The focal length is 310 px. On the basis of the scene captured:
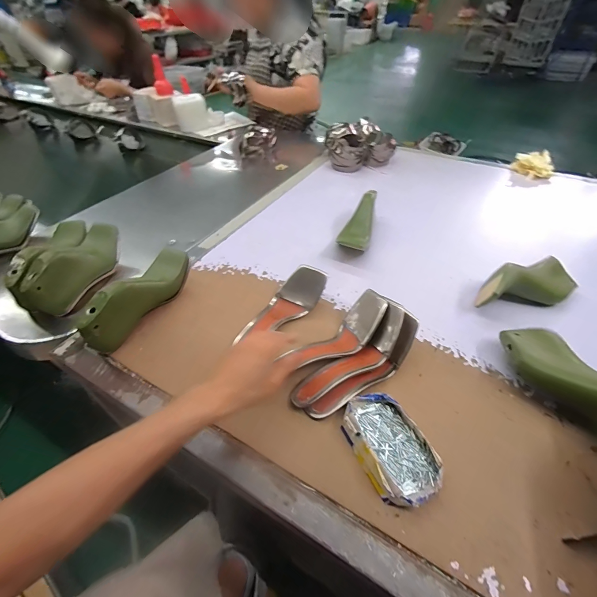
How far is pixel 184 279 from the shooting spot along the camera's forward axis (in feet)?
1.942

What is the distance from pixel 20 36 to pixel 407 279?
200.7 centimetres

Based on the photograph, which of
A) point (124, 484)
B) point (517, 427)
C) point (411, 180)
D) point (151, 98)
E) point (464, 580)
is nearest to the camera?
point (124, 484)

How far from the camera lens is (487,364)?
1.592ft

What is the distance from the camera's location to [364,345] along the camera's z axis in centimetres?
47.7

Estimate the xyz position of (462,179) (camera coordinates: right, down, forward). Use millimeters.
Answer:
(537, -389, 1014)

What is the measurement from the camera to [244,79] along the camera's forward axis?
1221mm

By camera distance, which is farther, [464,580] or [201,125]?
[201,125]

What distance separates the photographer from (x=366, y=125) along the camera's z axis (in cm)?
103.2

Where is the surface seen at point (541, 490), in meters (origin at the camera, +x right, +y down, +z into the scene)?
(0.286, 0.226, 0.365)

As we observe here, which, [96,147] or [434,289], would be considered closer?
[434,289]

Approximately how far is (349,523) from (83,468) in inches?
10.59

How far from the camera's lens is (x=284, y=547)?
0.632m

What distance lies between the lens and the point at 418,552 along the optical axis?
0.321 m

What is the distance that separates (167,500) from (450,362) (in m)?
0.856

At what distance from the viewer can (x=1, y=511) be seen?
231 mm

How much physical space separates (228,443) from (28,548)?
0.674 feet

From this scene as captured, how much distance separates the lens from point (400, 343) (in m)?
0.474

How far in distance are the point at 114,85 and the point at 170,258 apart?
1.763 metres

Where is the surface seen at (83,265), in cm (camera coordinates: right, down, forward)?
(-39.7, -6.1, 57.3)

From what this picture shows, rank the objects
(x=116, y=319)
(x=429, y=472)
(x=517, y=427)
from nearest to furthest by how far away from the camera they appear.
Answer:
(x=429, y=472), (x=517, y=427), (x=116, y=319)

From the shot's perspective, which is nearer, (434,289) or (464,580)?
(464,580)

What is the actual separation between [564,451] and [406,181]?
83.8 cm
